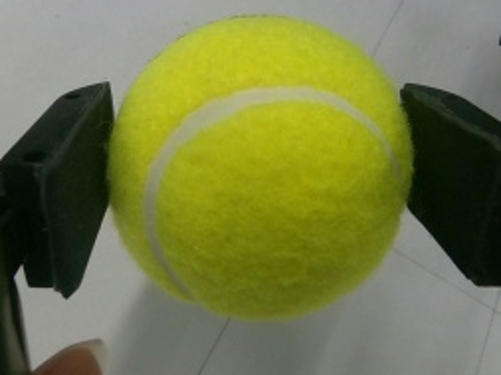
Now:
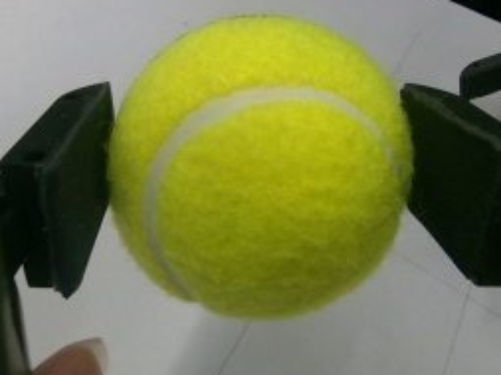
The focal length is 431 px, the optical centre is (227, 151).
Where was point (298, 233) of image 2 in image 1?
moved
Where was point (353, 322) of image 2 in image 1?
[344, 357]
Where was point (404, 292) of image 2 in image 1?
[413, 309]
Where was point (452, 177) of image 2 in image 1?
on the gripper
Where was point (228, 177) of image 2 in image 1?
moved
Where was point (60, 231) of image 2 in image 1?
on the gripper
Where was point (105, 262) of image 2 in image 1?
out of view
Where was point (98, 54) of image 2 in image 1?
out of view
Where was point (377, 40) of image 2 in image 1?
out of view
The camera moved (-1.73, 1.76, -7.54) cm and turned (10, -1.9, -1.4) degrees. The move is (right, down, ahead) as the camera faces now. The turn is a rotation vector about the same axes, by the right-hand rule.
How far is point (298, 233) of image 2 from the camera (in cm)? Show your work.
In image 1: it moved, so can't triangulate
Depth by eye ≈ 8.0 cm
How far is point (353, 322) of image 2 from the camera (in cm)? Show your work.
In image 1: (344, 357)
Lens distortion: small
With the camera's turn undone = (344, 357) rotated by (-10, 1.9, 1.4) degrees = (367, 465)
Shift in y = 465 − 322 = 143 px
Pixels from centre = 465 − 151 = 314 px
Depth = (focal length × move down − pixels from centre × move ahead) / shift = (431 × 1.76 − 314 × (-7.54)) / 143 = (758.56 − (-2367.56)) / 143 = 3126.12 / 143 = 21.9 cm
